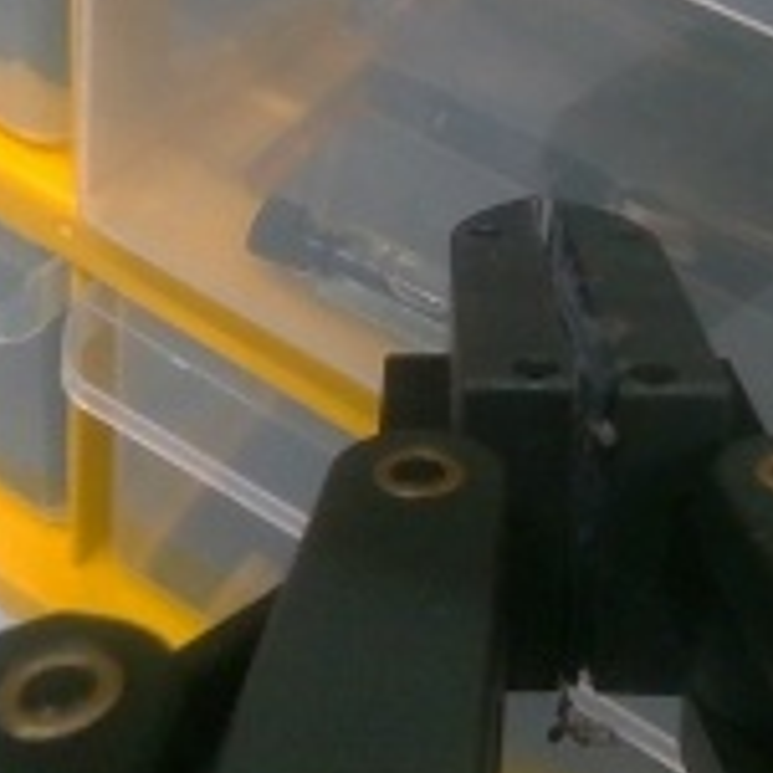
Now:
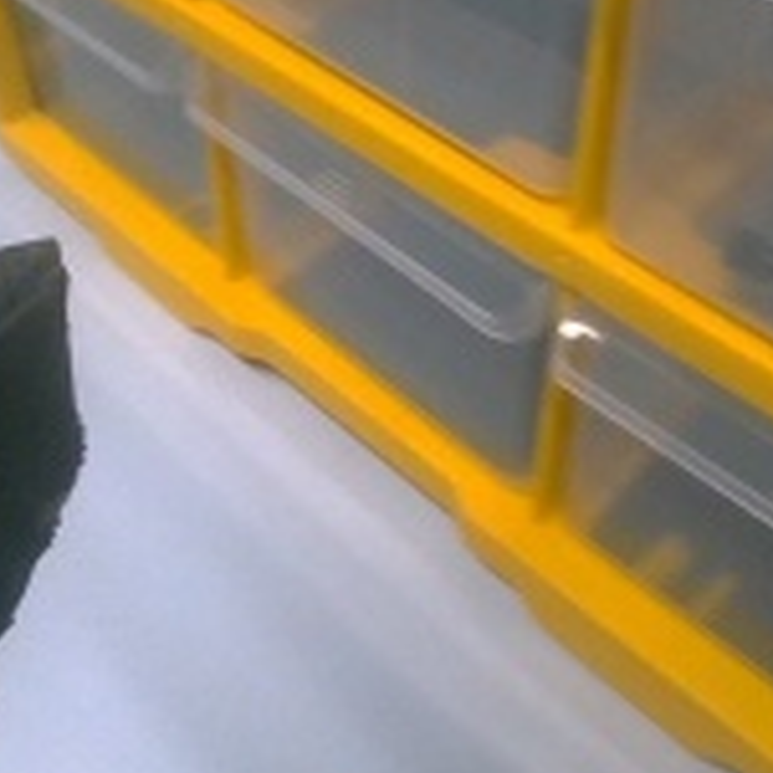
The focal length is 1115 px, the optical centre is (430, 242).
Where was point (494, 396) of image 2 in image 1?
[10, 410]
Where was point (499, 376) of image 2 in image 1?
[12, 384]
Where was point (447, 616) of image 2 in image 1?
out of view
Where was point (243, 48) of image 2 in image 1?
out of view
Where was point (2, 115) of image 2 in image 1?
out of view
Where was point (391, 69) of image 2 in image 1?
out of view
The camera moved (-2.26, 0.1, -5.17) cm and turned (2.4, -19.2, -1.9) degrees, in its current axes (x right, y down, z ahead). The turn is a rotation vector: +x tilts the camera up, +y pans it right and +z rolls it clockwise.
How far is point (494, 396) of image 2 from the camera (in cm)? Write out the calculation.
Same point in image 1: (10, 410)
Lens distortion: small
With the camera's turn undone = (10, 410) rotated by (-2.4, 19.2, 1.9) degrees = (395, 439)
Shift in x = 395 - 494 = -99 px
Pixels from centre = 395 - 430 = -35 px
Depth = (focal length · move right - pixels from centre · move ahead) / shift = (1115 · (-2.26) - (-35) · (-5.17)) / (-99) = (-2519.9 - 180.95) / (-99) = -2700.85 / (-99) = 27.3 cm
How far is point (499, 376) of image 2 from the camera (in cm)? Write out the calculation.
Same point in image 1: (12, 384)
Lens distortion: small
With the camera's turn undone = (12, 384) rotated by (-2.4, 19.2, 1.9) degrees = (398, 414)
Shift in x = 398 - 499 = -101 px
Pixels from centre = 398 - 430 = -32 px
Depth = (focal length · move right - pixels from centre · move ahead) / shift = (1115 · (-2.26) - (-32) · (-5.17)) / (-101) = (-2519.9 - 165.44) / (-101) = -2685.34 / (-101) = 26.6 cm
